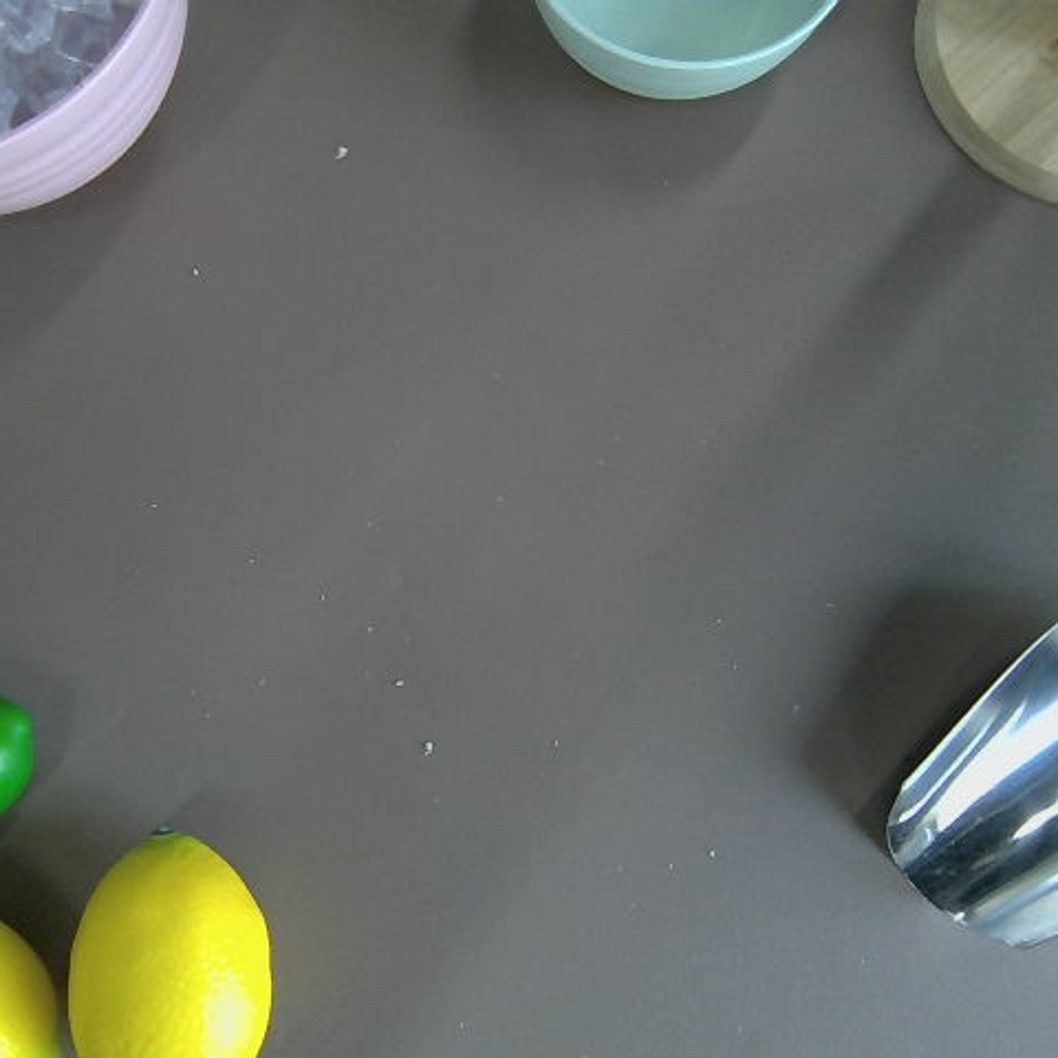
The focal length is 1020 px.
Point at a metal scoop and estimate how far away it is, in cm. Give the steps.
Location: (1034, 825)
Endpoints: (1032, 646), (1032, 944)
Size in pixels = 944 - 646 = 298 px
Real size ≈ 10.6 cm
Depth = focal length × real size / size in pixels = 1020 × 10.6 / 298 = 36.3 cm
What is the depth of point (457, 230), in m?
0.435
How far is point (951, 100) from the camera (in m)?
0.432
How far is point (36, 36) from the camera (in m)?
0.398
